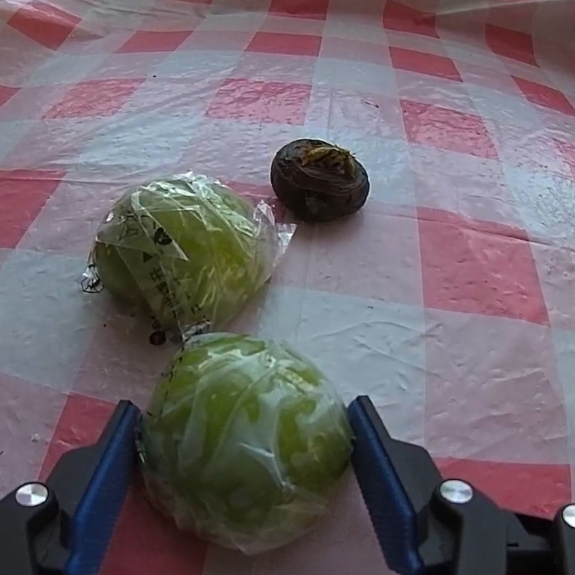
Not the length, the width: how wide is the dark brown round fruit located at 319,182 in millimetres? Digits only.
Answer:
40
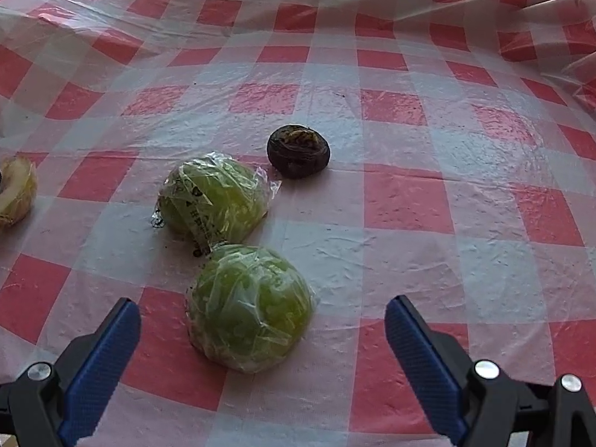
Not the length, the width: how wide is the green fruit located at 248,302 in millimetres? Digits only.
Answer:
50
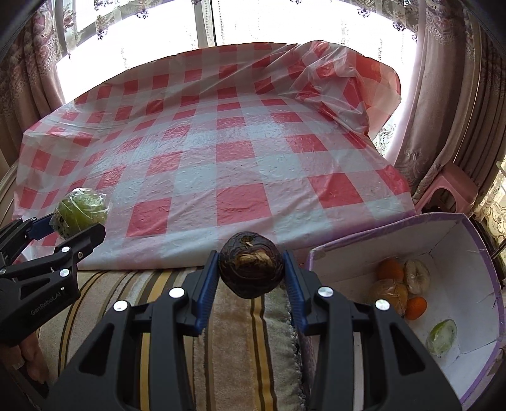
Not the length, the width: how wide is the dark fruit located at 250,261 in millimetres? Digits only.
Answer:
40
